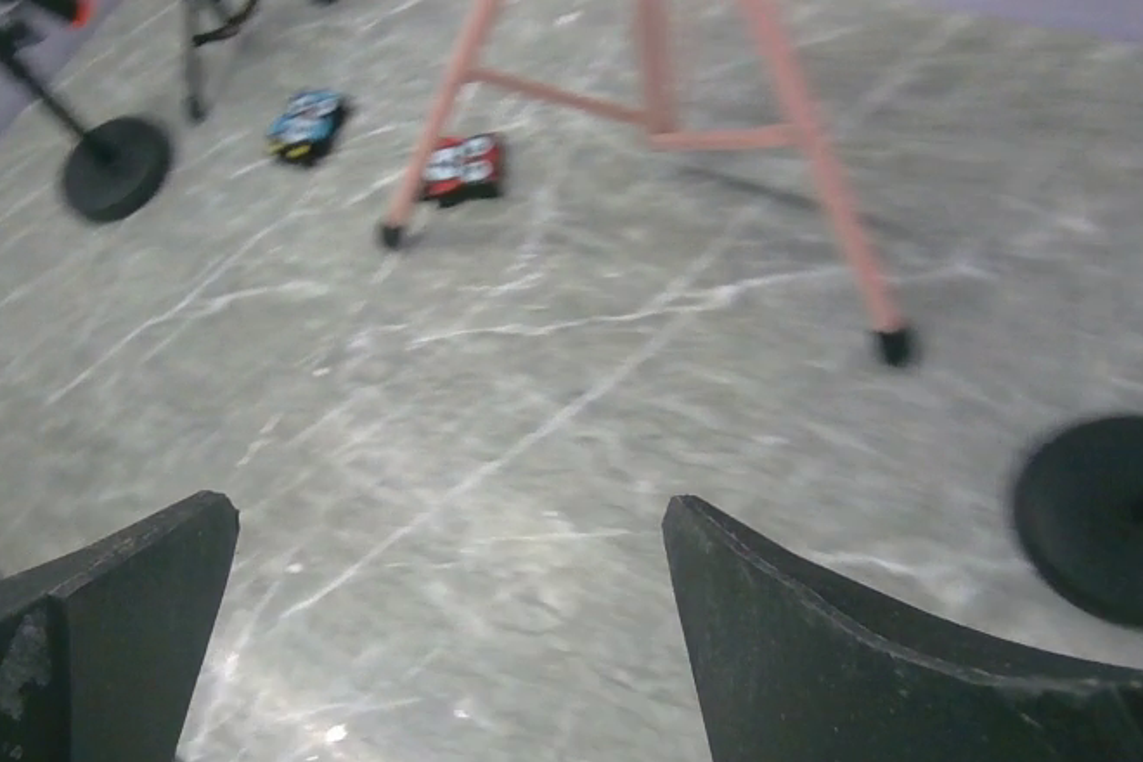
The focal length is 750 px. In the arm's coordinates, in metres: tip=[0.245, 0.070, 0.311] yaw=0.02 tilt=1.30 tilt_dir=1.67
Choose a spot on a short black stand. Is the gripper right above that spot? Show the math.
Short black stand: pixel (1105, 484)
Spot straight below the gripper: (616, 661)
Error right in the picture ~ 0.254 m
Error up in the picture ~ 0.076 m
Picture right, in the arm's axes = (cos(yaw), sin(yaw)) = (cos(0.02), sin(0.02)) = (1.000, 0.020)
Picture up, in the arm's axes = (-sin(yaw), cos(yaw)) = (-0.020, 1.000)
Move = error right * picture right + error up * picture up = 0.254 * (1.000, 0.020) + 0.076 * (-0.020, 1.000) = (0.252, 0.081) m
New position = tip + move = (0.245, 0.070) + (0.252, 0.081) = (0.497, 0.151) m
Distance to move = sqrt(0.252**2 + 0.081**2) = 0.265 m
Lined up (within 0.02 m)? 0.265 >= 0.02, so no
